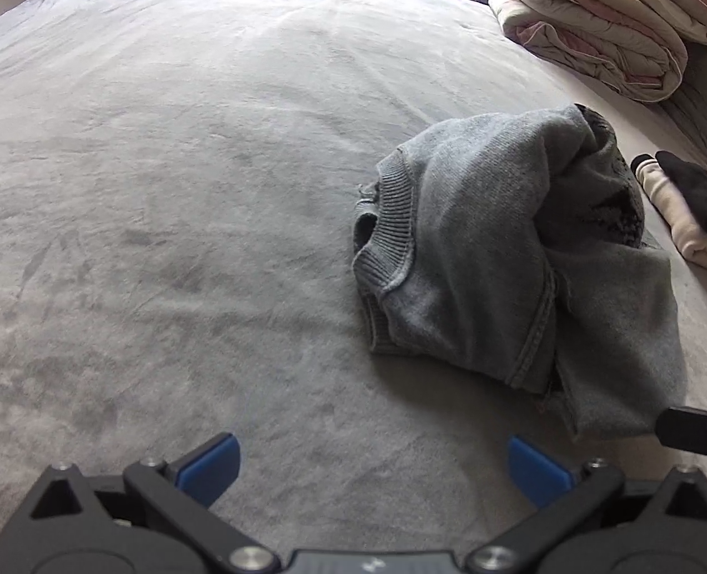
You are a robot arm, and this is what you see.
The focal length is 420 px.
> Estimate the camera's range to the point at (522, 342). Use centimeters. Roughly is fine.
~20 centimeters
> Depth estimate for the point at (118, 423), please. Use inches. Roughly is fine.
~6 inches
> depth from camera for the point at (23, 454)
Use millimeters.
~141 millimeters
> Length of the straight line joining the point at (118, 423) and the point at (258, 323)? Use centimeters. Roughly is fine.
~9 centimeters
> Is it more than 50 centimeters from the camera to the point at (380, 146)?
no
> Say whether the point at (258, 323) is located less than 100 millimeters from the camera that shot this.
no
